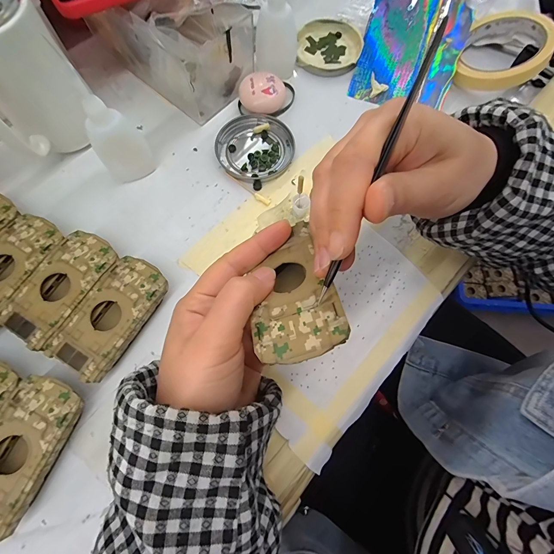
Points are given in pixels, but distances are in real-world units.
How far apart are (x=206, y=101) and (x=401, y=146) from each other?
0.820 feet

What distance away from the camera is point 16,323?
24.0 centimetres

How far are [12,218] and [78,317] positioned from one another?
0.116m

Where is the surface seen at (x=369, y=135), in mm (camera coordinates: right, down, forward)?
(41, -62, 135)

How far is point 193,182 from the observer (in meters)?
0.311

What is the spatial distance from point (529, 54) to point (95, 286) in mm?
496

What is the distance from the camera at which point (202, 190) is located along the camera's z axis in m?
0.308

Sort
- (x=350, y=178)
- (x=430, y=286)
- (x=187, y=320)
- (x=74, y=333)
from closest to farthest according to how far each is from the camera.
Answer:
(x=350, y=178), (x=187, y=320), (x=74, y=333), (x=430, y=286)

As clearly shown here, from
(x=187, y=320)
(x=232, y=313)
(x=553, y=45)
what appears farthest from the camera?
(x=553, y=45)

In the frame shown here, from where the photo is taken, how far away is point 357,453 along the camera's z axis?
0.405 meters

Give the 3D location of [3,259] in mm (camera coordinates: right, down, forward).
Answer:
(-236, -15, 266)

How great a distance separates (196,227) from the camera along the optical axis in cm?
29.6

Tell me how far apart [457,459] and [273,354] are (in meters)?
0.196

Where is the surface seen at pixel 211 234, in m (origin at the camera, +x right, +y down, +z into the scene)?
(-0.062, -0.040, 0.294)

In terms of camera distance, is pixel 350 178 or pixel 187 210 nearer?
pixel 350 178

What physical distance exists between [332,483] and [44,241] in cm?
41.4

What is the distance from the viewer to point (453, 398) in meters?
0.317

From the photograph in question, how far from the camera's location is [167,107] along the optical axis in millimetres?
337

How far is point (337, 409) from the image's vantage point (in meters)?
0.247

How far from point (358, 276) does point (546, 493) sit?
0.178 meters

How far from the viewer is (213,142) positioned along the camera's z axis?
31.8 cm

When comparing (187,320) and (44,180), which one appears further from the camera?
(44,180)

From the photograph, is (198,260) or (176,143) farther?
(176,143)
